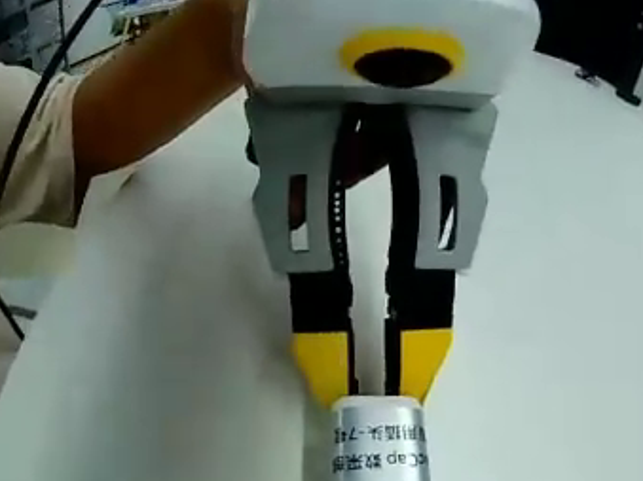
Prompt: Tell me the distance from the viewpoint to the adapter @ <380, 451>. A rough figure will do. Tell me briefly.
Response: The depth of the adapter @ <380, 451> is 12 cm.

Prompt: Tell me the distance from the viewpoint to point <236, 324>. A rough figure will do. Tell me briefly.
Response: The depth of point <236, 324> is 21 cm.

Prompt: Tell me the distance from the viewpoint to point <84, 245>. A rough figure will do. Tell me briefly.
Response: The depth of point <84, 245> is 27 cm.

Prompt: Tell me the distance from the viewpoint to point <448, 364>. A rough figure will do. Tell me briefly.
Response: The depth of point <448, 364> is 19 cm.

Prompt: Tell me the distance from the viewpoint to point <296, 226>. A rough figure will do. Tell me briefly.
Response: The depth of point <296, 226> is 14 cm.

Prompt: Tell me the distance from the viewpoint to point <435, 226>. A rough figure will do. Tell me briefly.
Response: The depth of point <435, 226> is 14 cm.

